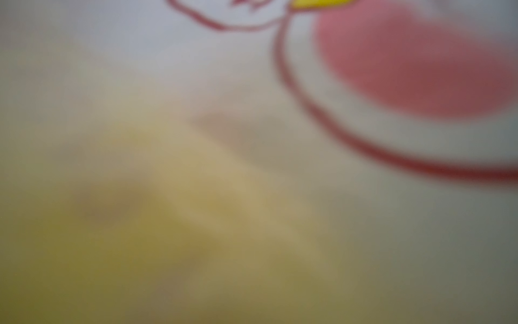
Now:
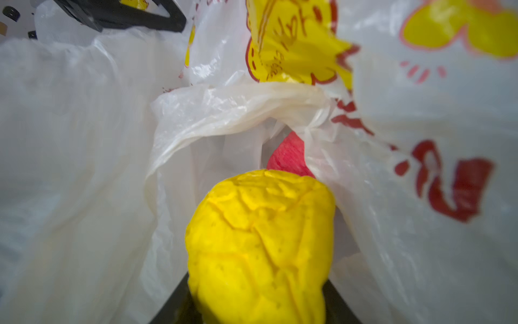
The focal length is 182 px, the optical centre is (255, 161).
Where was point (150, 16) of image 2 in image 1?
out of view
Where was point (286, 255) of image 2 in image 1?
moved
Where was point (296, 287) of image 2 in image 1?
moved
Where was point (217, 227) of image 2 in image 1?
out of view
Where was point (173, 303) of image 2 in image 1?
moved
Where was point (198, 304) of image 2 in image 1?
moved
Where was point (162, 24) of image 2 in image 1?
out of view
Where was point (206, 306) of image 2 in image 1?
moved
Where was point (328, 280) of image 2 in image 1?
out of view
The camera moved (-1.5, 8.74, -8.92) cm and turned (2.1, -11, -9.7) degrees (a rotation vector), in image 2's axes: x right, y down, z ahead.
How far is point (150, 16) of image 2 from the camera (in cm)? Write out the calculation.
Same point in image 1: out of view, so can't triangulate
Depth ~ 16.8 cm
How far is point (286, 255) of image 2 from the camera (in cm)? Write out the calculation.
Same point in image 1: it moved, so can't triangulate
Depth ~ 6.2 cm
